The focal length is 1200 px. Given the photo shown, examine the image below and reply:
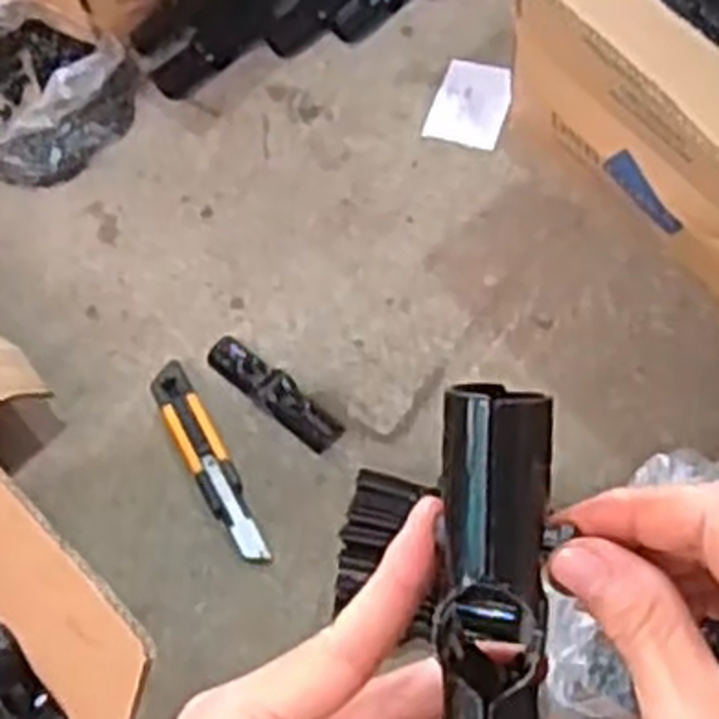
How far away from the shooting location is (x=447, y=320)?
39.07 inches

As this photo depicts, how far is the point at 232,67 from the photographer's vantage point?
1156mm

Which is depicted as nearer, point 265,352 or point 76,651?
point 76,651

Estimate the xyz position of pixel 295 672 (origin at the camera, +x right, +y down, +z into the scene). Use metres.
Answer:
(-0.018, 0.085, 0.323)

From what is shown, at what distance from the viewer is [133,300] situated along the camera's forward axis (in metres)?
1.025

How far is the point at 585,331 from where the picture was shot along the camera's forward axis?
97.9 cm

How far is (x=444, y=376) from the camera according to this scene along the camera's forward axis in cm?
95.6

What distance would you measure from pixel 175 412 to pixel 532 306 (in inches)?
11.97

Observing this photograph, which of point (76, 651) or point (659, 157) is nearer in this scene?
point (76, 651)

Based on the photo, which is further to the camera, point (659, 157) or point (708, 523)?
point (659, 157)

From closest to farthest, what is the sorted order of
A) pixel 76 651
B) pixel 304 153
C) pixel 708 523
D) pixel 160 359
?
pixel 708 523 → pixel 76 651 → pixel 160 359 → pixel 304 153

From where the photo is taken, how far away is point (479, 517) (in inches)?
12.44

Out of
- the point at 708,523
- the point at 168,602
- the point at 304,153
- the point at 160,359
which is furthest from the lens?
the point at 304,153

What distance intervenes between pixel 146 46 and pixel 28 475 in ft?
1.462

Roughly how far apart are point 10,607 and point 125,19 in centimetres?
64.5

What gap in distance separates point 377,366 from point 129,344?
0.684 ft

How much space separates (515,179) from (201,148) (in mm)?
288

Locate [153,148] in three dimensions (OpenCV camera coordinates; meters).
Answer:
(-0.188, -0.192, 1.111)

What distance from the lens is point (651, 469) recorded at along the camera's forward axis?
2.594 feet

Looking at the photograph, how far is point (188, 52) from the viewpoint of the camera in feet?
3.811

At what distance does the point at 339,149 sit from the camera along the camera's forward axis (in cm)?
109.4

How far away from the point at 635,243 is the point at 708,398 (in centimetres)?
15.5

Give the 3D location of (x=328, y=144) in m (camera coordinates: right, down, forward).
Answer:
(-0.028, -0.193, 1.096)
